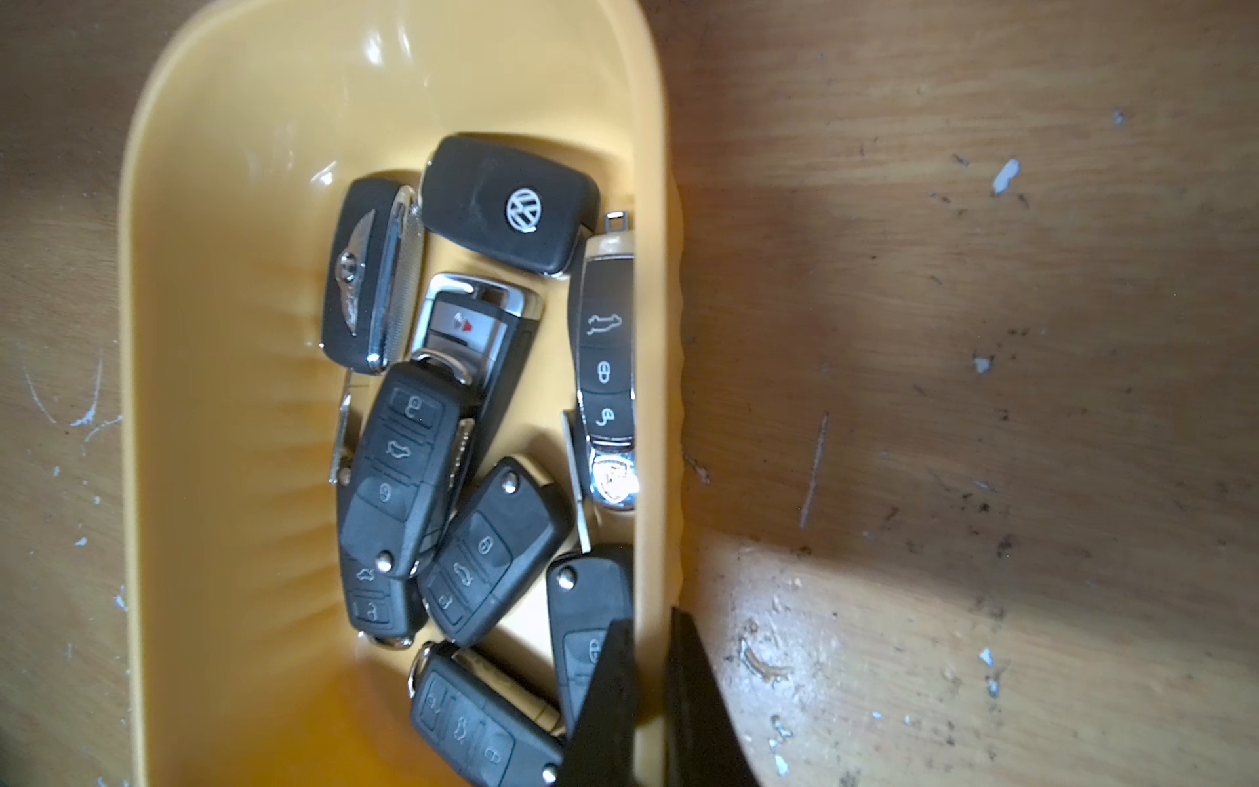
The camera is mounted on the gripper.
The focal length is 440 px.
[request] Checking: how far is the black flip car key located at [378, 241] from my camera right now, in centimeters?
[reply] approx. 15.0 cm
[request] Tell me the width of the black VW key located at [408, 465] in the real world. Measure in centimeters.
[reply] approx. 3.6 cm
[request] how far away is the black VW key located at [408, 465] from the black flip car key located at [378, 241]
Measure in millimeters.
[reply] approx. 72 mm
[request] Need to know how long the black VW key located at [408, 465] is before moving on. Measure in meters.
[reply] approx. 0.069 m
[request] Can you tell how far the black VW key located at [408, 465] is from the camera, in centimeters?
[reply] approx. 13.8 cm
